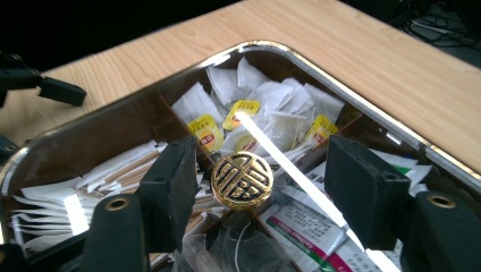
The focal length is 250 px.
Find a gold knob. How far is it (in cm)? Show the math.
Location: (243, 181)
Edge pixels: (212, 190), (271, 171)
Span in the image = √((271 - 212)² + (190 - 171)²) = 62 px
True span ≈ 3.3 cm
Distance = focal length · true span / span in the image = 250 · 3.3 / 62 = 13.3 cm
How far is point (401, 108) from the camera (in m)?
0.27
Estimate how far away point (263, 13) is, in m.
0.40
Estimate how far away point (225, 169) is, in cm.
13.6
